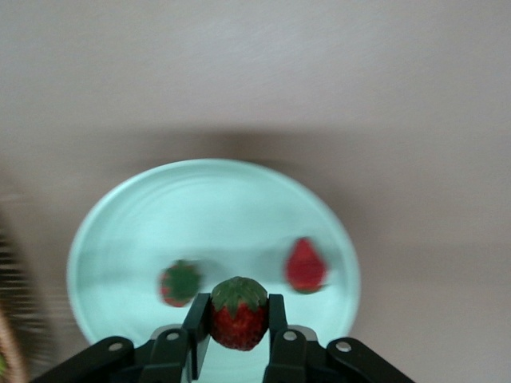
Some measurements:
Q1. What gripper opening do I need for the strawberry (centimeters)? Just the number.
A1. 2.6

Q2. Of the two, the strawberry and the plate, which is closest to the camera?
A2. strawberry

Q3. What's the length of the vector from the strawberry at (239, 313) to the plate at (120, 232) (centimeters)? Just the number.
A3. 12.0

